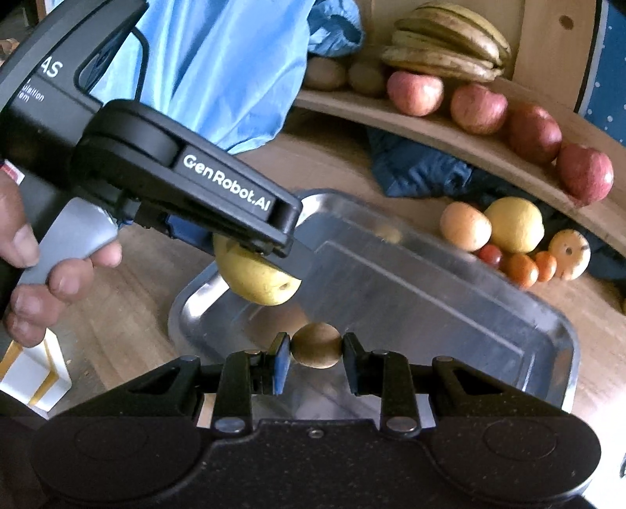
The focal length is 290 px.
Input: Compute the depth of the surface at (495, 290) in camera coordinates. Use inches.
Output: 8.5 in from the camera.
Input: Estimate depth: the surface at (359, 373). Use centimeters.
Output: 10.1 cm or so.
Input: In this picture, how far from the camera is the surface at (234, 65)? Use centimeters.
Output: It's roughly 28.4 cm from the lens.
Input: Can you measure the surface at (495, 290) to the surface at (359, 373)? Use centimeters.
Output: 18.0 cm or so.
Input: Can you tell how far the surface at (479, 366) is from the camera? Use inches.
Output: About 7.3 in.
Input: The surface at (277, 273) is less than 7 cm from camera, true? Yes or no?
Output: no
